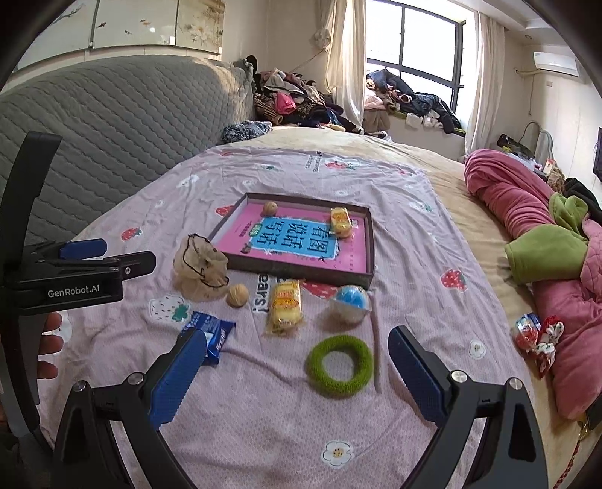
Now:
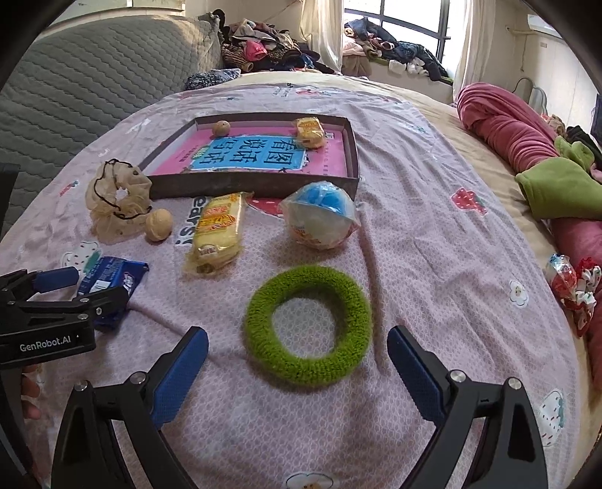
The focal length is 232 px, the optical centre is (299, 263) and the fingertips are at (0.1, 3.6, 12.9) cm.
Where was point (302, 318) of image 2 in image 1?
[337, 361]
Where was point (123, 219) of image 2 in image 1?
[210, 286]
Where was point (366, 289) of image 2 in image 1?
[371, 347]
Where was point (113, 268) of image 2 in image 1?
[212, 324]
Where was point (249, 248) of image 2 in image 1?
[304, 319]
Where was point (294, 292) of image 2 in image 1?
[333, 348]
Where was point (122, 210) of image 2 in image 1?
[207, 279]
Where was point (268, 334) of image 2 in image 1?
[319, 369]
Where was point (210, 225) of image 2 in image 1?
[283, 305]
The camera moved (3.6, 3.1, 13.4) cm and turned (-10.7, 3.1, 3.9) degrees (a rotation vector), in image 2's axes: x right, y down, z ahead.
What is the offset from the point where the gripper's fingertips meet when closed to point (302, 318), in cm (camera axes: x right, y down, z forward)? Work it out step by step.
Same point in image 1: (337, 361)
Lens distortion: too large to triangulate
Depth ≈ 15.0 cm
Right of the camera = (x - centre x) * depth / focal length = (302 - 299) * 15.0 / 232 = 0.2 cm
Down from the camera = (y - centre y) * depth / focal length = (318 - 263) * 15.0 / 232 = 3.6 cm
Offset = (right, down, depth) - fingertips = (0.2, 3.6, 15.0) - (0.1, 3.6, 12.9) = (0.1, 0.0, 2.1) cm
If I closed now, would that point be between the fingertips? no
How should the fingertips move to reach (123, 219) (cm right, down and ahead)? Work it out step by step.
Same point in image 1: (210, 286)
Lens distortion: too large to triangulate
Depth ≈ 19.3 cm
Right of the camera ≈ -18.9 cm
Down from the camera ≈ -4.7 cm
Offset = (right, down, depth) - fingertips = (-18.9, -4.7, 19.3) - (0.1, 3.6, 12.9) = (-19.0, -8.3, 6.4) cm
If I closed now, would that point be between the fingertips? no
